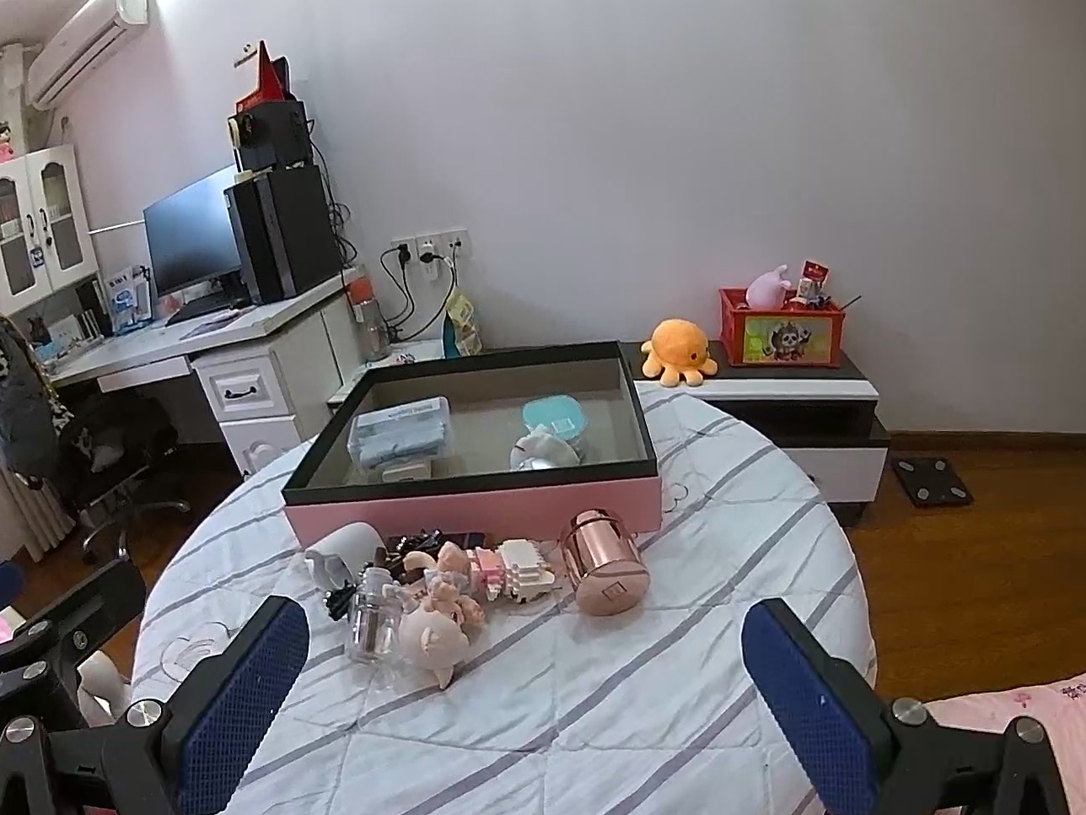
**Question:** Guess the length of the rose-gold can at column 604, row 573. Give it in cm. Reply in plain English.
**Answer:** The span of the rose-gold can at column 604, row 573 along its longest direction is 7 centimetres.

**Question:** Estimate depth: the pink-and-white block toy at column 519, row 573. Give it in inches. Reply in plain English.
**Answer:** From the viewpoint of this photo, the pink-and-white block toy at column 519, row 573 is 13 inches away.

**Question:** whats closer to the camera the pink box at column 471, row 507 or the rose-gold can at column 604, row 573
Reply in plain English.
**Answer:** Of the rose-gold can at column 604, row 573 and the pink box at column 471, row 507, the one nearer the lens is the rose-gold can.

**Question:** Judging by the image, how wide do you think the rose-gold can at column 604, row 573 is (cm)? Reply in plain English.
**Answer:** In reality, the rose-gold can at column 604, row 573 is 4 centimetres wide.

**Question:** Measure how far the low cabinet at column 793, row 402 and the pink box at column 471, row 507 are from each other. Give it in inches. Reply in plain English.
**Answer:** The real-world distance between the low cabinet at column 793, row 402 and the pink box at column 471, row 507 is approximately 41 inches.

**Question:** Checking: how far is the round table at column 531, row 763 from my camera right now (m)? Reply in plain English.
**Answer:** The round table at column 531, row 763 sits 0.22 metres from the camera.

